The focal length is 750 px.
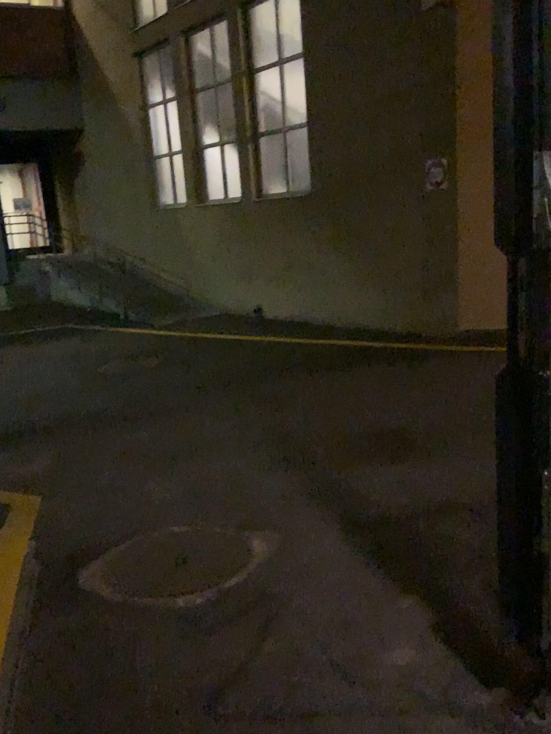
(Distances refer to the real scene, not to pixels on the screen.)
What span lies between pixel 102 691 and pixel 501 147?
80.9 inches

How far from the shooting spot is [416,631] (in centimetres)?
270

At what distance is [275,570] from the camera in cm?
323

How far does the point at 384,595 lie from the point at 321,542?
0.58 metres

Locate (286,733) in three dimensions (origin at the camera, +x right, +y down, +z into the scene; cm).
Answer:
(3, 107, 217)

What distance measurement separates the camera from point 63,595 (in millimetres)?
3162

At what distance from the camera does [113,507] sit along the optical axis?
419 centimetres

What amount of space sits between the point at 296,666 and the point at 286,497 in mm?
1658

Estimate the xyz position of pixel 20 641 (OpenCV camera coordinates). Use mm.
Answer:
(-944, 1022, 2774)

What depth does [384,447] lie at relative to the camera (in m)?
4.97

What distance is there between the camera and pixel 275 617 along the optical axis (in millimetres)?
2845

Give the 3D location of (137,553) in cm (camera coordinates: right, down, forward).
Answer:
(-65, 88, 353)

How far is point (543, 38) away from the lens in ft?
6.04

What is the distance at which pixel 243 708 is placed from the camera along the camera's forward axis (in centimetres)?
230

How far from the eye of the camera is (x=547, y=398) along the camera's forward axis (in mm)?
2009
